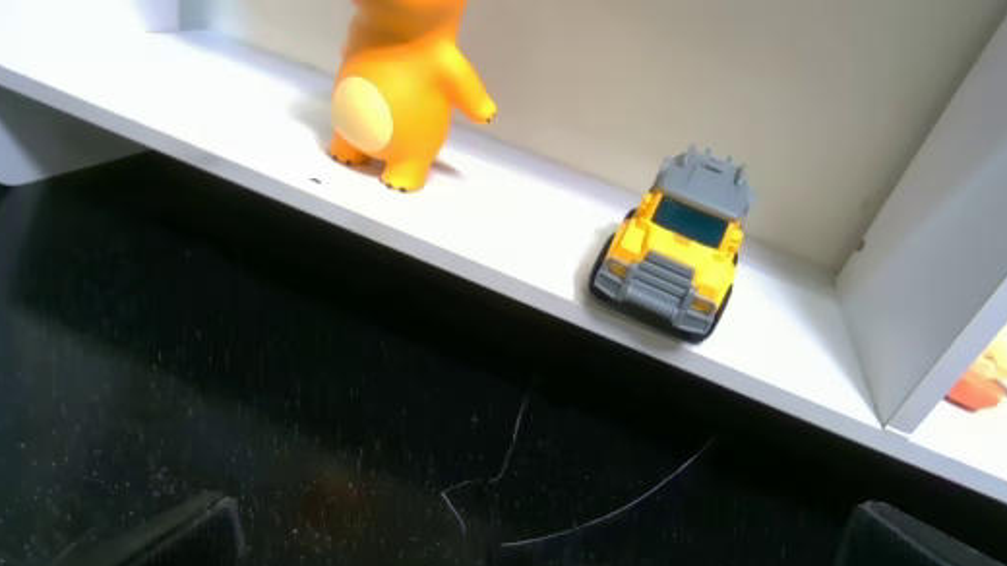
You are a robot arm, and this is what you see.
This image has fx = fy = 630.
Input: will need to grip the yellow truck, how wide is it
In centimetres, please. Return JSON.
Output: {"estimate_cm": 5.4}
